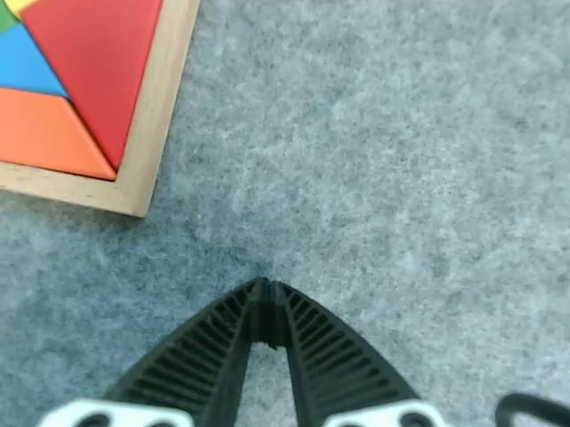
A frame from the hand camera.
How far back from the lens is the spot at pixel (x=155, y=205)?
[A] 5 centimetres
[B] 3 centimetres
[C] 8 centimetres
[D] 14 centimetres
D
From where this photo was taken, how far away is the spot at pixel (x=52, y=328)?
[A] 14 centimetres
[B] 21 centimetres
A
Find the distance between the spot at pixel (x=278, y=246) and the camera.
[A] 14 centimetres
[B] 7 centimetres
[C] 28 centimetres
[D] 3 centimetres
A
